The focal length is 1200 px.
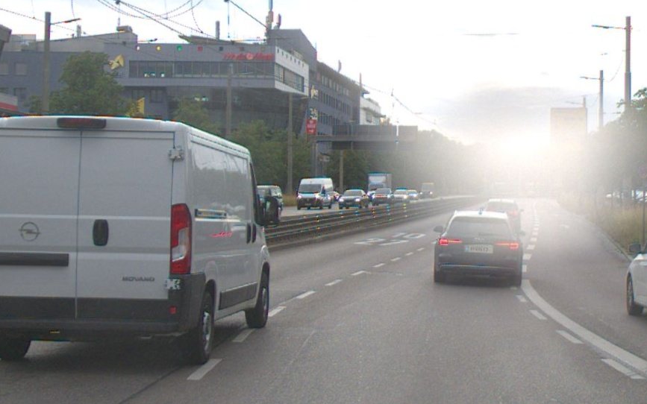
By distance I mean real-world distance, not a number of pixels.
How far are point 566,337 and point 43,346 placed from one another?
7385 millimetres

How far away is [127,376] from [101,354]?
0.76 m

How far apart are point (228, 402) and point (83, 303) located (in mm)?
1510

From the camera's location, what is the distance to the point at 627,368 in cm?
1222

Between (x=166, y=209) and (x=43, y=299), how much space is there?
4.19 feet

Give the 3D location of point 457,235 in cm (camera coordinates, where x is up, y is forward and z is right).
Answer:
(-61, 2299, 257)

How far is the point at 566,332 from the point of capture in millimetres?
15743

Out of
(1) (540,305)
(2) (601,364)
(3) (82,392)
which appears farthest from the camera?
(1) (540,305)

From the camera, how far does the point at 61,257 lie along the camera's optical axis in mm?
10454

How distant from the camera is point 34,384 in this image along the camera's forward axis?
10.8 meters

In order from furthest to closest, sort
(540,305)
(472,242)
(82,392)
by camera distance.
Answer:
(472,242) → (540,305) → (82,392)

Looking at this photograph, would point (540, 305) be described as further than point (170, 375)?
Yes

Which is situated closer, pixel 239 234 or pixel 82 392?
pixel 82 392

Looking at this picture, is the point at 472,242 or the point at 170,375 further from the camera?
the point at 472,242

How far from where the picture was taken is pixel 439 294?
22.7m

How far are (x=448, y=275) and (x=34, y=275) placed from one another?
535 inches

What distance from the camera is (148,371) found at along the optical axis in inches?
464

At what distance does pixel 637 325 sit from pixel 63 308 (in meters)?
9.46

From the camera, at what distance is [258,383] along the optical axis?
430 inches

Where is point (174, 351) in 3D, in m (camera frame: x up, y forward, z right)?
(-1.25, 10.80, -1.30)

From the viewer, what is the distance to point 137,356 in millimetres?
11117

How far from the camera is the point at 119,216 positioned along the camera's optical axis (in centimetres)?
1041

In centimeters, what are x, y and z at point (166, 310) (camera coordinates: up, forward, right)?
(-86, 1024, -130)
